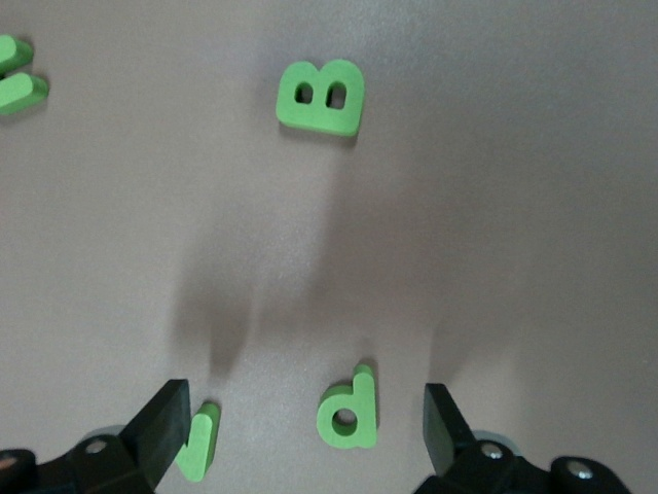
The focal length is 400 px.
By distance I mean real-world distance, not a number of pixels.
- range the spot at pixel (x=323, y=413) to the spot at pixel (x=596, y=432): 11 centimetres.
- true distance the spot at pixel (x=364, y=313) to the spot at pixel (x=53, y=41): 16 centimetres.
- the spot at pixel (x=329, y=197) z-depth: 16 centimetres.
- camera-to-spot at pixel (x=364, y=313) distance: 16 centimetres.
- the spot at pixel (x=331, y=28) camera distance: 15 centimetres.
